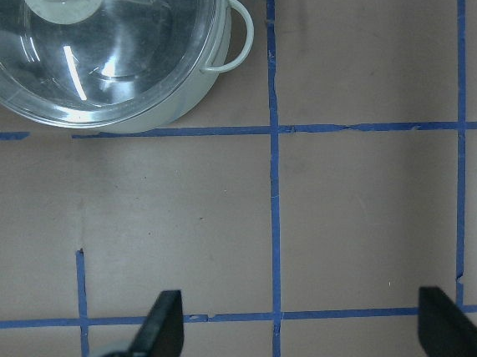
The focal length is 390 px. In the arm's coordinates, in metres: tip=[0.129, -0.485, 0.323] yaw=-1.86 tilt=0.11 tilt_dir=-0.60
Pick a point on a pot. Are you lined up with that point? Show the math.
Pot: at (191, 94)
Going straight down, the gripper lands at: (272, 204)
Gap right in the image ≈ -0.082 m
Gap up in the image ≈ 0.125 m
Image right, in the arm's axes = (cos(yaw), sin(yaw)) = (cos(-1.86), sin(-1.86)) = (-0.285, -0.958)
Image up, in the arm's axes = (-sin(yaw), cos(yaw)) = (0.958, -0.285)
Move = gap right × image right + gap up × image up = -0.082 × (-0.285, -0.958) + 0.125 × (0.958, -0.285) = (0.143, 0.043) m
Target = tip + move = (0.129, -0.485) + (0.143, 0.043) = (0.272, -0.442) m
Length of the move = √(0.143² + 0.043²) = 0.149 m
Lined up (within 0.02 m)? 0.149 ≥ 0.02, so no
